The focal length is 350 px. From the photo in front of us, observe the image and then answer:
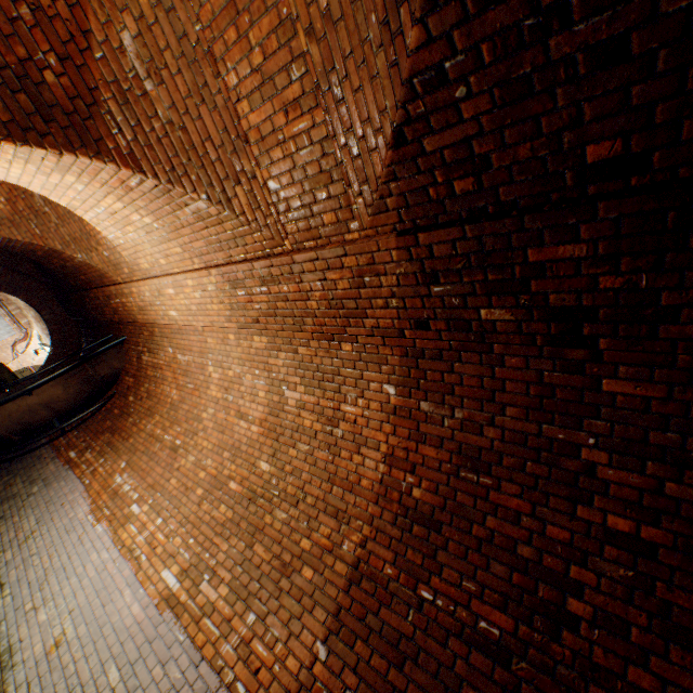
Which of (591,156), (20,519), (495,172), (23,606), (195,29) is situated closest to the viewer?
(591,156)

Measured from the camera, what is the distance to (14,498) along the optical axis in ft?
21.2

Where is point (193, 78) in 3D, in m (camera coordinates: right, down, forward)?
(-1.18, -2.07, 2.67)

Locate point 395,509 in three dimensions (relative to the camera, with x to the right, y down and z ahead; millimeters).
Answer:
(432, 1427, 3035)

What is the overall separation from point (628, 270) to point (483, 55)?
45.8 inches

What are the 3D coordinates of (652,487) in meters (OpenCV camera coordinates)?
(1.76, 0.81, 1.99)

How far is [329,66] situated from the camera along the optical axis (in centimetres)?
203

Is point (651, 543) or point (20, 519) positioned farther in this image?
point (20, 519)

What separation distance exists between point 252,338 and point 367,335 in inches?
81.0

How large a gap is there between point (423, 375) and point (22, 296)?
1293 cm

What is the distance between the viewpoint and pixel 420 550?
2.79 metres

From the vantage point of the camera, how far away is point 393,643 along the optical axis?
2555 mm

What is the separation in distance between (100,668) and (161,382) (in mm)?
4433

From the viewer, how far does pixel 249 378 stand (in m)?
4.77

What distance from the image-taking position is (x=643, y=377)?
1940 mm

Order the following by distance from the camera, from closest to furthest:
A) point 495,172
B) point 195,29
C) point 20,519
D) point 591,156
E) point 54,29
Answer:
point 591,156 → point 495,172 → point 195,29 → point 54,29 → point 20,519

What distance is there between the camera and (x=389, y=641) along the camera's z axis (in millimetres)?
2576

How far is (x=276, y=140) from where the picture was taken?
260cm

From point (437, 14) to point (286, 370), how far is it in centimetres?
343

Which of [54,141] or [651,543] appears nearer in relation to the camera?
[651,543]

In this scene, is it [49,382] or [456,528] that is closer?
[456,528]

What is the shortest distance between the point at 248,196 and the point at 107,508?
5146 mm

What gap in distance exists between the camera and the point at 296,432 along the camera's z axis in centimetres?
406
